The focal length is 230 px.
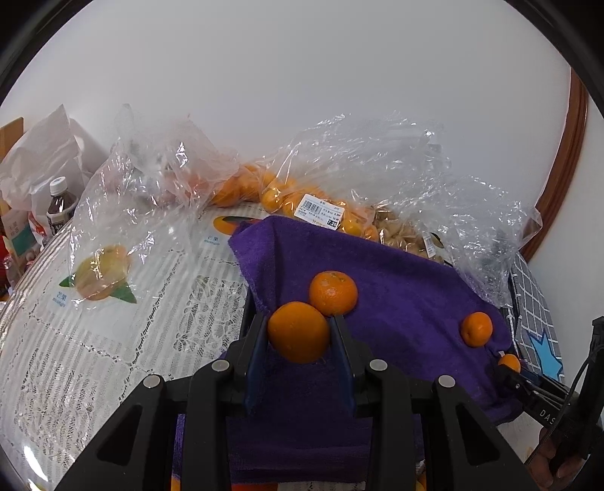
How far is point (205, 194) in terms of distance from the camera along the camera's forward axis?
0.764 ft

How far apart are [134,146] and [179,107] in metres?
0.161

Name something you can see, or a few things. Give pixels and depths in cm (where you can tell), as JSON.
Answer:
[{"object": "bottle", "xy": [57, 204]}, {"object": "purple towel", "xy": [407, 302], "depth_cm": 24.1}, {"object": "mandarin", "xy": [333, 293], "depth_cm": 18.1}]

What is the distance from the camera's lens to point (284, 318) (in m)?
0.109

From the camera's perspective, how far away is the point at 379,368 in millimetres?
74

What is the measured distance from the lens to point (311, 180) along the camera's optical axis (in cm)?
30.4

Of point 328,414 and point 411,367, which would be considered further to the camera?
point 411,367

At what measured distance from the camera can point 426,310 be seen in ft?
0.777

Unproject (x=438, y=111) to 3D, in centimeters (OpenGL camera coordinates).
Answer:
(25.0, 26.8, -29.0)

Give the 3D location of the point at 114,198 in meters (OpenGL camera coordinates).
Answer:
(-0.175, 0.061, -0.163)

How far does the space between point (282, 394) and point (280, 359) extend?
1.00 inches

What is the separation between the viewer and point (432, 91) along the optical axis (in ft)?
0.882

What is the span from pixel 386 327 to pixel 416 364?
0.154ft

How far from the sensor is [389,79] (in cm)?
26.5

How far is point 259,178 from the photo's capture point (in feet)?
0.995

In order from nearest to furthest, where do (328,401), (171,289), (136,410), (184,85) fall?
(136,410), (328,401), (171,289), (184,85)

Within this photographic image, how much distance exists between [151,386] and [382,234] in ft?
1.035

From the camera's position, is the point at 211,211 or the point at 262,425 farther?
the point at 211,211
